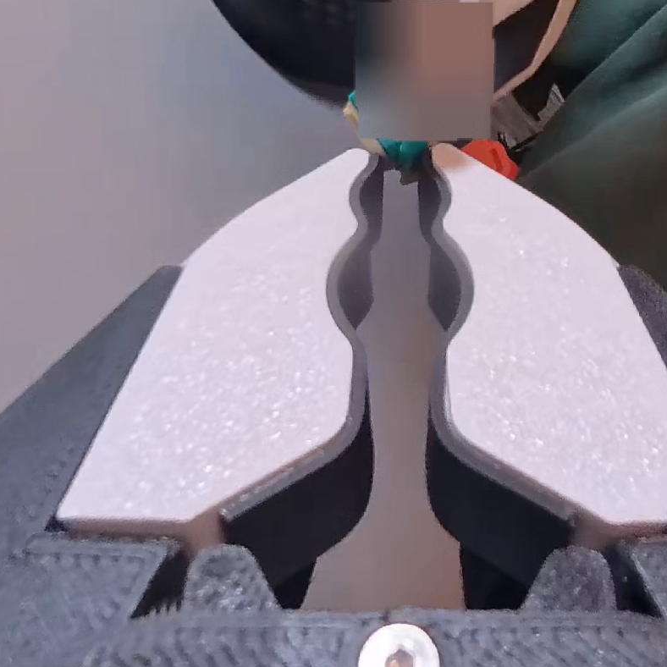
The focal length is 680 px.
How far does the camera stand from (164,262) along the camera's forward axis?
19.7 cm

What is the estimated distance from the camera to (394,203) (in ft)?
1.087

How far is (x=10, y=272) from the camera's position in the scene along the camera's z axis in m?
0.160

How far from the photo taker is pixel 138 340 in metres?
0.087

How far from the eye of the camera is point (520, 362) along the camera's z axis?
81 millimetres

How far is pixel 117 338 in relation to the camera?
0.088m

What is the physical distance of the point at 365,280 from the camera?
0.105 m

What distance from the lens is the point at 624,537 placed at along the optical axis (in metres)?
0.065

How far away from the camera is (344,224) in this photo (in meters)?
0.103
